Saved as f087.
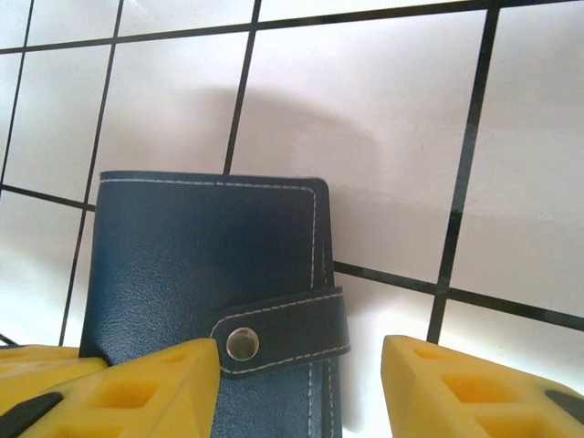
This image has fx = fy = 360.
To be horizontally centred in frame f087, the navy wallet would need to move right.
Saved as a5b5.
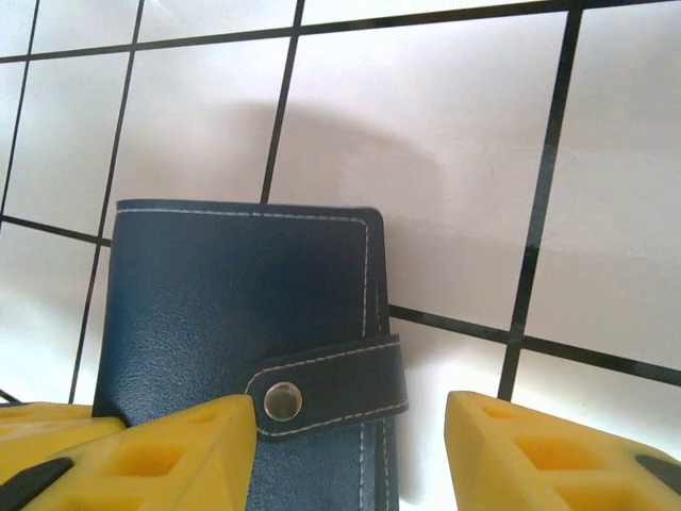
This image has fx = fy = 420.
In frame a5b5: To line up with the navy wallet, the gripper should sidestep left.
